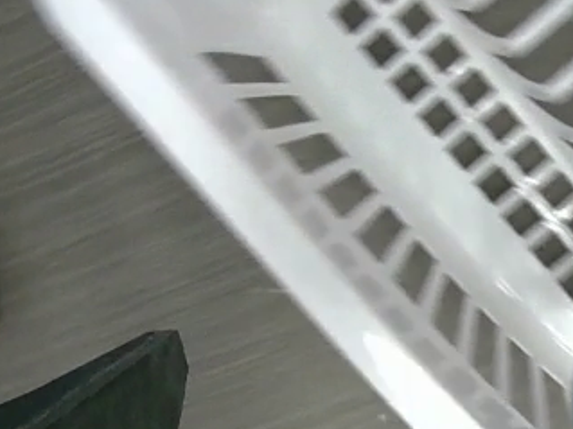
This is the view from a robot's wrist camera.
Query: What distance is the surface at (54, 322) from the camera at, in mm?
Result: 413 millimetres.
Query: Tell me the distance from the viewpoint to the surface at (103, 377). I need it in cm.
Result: 11.9 centimetres.
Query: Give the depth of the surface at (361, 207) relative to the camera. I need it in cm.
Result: 29.4 centimetres.
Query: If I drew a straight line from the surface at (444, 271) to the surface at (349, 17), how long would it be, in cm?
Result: 12.3 centimetres.
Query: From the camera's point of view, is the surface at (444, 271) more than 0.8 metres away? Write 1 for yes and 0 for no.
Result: 0
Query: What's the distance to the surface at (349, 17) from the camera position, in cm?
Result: 35.4 centimetres.
